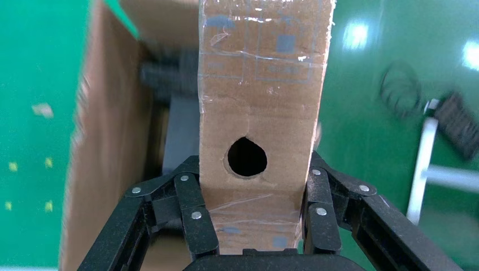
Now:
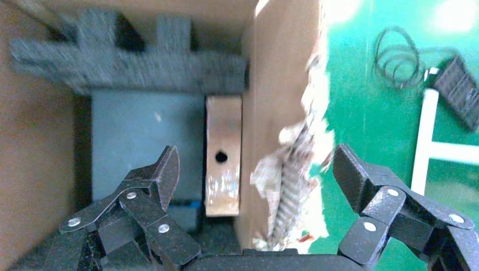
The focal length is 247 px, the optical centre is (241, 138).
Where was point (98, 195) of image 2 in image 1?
[166, 167]
